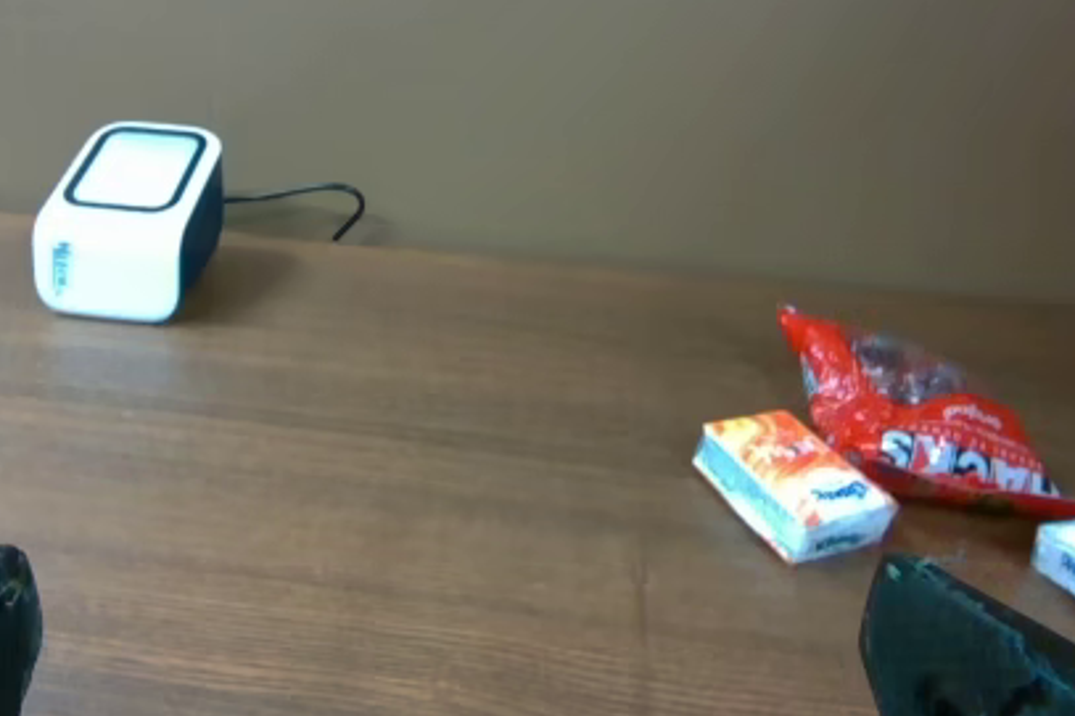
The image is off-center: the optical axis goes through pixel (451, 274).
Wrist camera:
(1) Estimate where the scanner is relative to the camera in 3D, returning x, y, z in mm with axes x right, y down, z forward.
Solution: (-185, -32, 494)
